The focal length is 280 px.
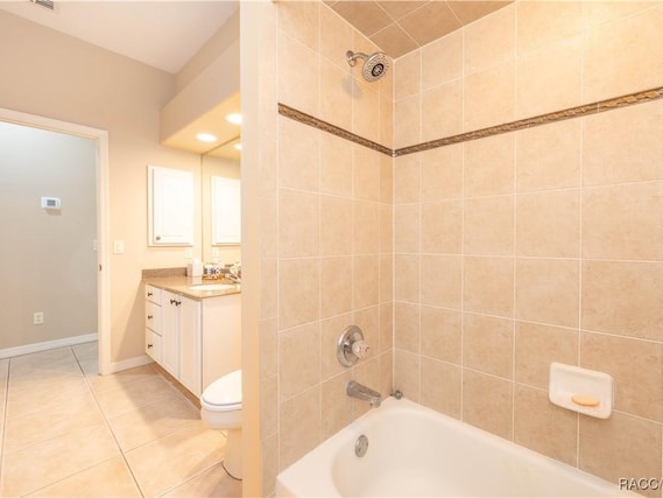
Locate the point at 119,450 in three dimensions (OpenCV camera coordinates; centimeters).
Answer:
(-118, 112, 159)

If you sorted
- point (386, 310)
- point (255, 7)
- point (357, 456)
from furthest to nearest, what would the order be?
point (386, 310)
point (357, 456)
point (255, 7)

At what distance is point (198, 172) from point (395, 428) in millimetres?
2940

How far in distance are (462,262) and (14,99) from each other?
131 inches

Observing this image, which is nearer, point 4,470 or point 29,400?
point 4,470

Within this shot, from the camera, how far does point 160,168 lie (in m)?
2.81

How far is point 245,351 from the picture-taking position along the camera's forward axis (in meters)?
1.02

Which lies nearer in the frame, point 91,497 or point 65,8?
point 91,497

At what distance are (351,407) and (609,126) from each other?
1507mm

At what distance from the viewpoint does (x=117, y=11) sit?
6.92 ft

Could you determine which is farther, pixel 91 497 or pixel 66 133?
pixel 66 133

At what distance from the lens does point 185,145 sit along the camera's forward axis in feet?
9.36

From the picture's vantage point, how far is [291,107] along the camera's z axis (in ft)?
3.58

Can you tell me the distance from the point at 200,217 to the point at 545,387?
3.07 m

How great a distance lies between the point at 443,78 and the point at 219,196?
231 cm

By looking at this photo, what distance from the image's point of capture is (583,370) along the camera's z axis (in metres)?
1.05

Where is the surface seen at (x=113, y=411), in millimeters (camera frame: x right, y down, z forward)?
(-1509, 1122, 1976)

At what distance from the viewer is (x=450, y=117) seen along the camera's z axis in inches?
54.1

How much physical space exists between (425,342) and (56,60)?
11.5 feet

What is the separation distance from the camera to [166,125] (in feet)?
8.96

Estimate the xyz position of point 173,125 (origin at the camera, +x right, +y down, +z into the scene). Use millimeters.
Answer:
(-1449, -1130, 2609)

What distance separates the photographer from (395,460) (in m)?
1.38

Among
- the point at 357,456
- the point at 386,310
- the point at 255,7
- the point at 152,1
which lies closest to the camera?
the point at 255,7
